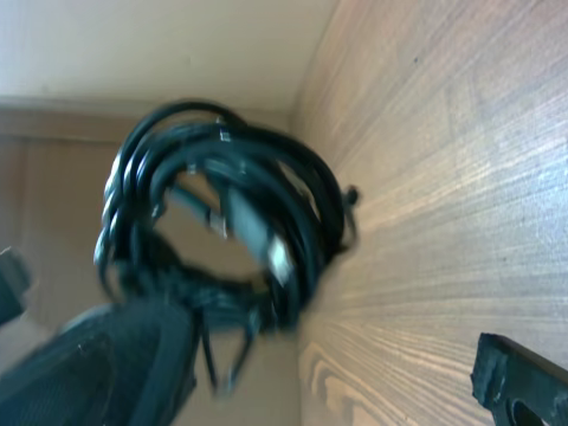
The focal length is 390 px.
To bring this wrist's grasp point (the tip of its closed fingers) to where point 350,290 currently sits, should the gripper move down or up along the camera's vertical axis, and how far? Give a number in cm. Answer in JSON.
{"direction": "down", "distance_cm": 7.8}

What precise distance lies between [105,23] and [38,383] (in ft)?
2.427

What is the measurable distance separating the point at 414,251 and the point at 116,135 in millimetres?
760

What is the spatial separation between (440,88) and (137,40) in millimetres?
586

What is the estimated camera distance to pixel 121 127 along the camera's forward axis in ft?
2.949

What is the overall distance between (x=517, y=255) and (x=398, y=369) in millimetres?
219

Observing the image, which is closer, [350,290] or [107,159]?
[350,290]

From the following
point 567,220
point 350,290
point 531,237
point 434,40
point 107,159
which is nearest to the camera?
point 567,220

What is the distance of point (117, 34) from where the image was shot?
2.269 feet

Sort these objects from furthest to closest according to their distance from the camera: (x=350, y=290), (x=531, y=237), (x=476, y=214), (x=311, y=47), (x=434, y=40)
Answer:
(x=311, y=47)
(x=350, y=290)
(x=434, y=40)
(x=476, y=214)
(x=531, y=237)

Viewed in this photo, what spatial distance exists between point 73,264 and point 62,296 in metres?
0.071

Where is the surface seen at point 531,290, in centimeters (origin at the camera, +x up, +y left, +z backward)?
(-5.0, -16.0, -23.9)

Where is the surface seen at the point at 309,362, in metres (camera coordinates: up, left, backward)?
(-0.304, -0.053, -0.776)

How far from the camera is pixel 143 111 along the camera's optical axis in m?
0.908

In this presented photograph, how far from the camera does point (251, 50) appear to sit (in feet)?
2.409

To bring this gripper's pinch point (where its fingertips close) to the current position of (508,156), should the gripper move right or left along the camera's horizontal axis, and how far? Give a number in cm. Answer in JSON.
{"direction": "right", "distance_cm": 15.3}

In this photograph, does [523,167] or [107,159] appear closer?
[523,167]

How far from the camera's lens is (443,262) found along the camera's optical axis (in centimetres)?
33.4

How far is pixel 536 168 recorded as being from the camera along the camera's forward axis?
23.7 cm

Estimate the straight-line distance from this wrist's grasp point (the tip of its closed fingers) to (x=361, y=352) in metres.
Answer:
0.458

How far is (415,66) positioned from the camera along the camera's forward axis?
14.99 inches

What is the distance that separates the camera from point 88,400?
0.281ft

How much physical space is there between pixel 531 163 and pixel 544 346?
0.115 metres

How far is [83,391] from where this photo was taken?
83 mm

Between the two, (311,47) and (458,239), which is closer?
(458,239)

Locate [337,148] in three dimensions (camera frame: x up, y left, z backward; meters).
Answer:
(0.103, -0.087, -0.609)

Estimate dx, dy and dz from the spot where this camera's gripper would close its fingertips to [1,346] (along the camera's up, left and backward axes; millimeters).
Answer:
(-23, 126, -75)
